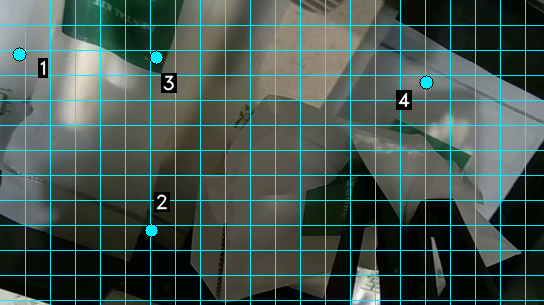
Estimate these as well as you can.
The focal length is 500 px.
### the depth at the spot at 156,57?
142 mm.

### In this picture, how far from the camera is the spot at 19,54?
148 mm.

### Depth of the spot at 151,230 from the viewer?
171 mm.

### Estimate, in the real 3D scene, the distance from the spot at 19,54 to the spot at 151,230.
63 mm.

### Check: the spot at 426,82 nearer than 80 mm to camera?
Nope.

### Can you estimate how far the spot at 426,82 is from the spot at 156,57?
80 mm.

